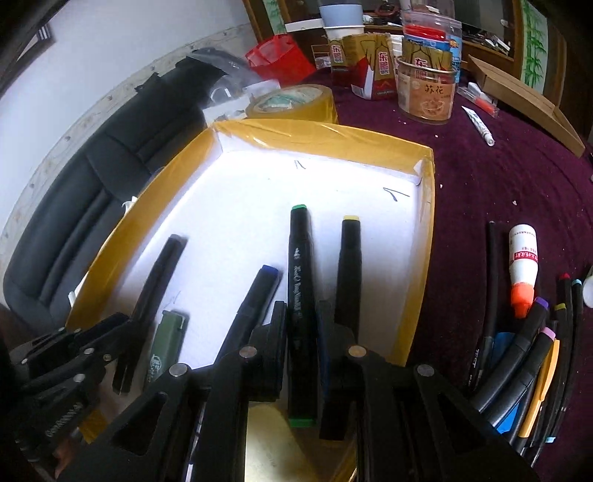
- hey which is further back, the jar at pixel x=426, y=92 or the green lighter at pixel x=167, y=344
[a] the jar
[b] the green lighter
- a
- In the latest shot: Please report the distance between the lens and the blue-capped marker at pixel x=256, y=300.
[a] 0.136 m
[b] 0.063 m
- a
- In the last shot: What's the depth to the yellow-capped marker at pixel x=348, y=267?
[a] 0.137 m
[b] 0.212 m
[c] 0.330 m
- a
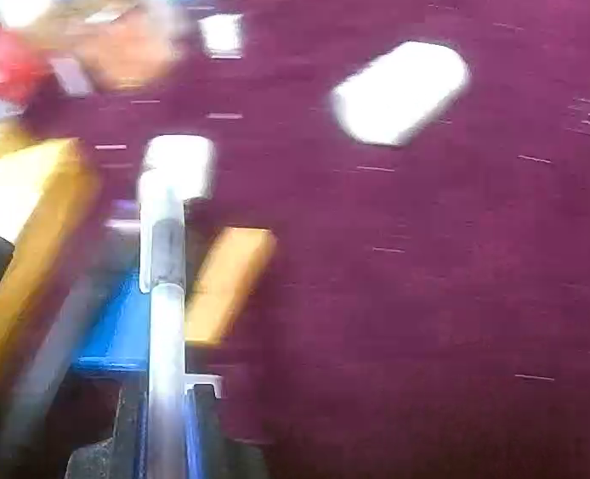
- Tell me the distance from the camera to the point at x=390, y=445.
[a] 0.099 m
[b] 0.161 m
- b
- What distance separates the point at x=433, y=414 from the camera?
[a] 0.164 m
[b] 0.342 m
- a
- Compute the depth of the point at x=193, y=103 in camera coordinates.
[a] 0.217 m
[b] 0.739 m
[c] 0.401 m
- c
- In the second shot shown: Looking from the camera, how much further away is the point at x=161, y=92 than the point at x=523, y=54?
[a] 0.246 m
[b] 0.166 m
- b
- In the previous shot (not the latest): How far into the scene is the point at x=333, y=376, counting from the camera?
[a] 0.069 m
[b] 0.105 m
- a
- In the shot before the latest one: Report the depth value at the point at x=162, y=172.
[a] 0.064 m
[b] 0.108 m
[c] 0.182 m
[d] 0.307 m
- c
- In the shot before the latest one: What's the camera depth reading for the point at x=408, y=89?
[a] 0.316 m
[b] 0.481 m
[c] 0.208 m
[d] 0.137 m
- c
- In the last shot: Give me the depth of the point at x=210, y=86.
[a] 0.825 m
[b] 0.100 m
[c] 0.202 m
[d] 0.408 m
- d
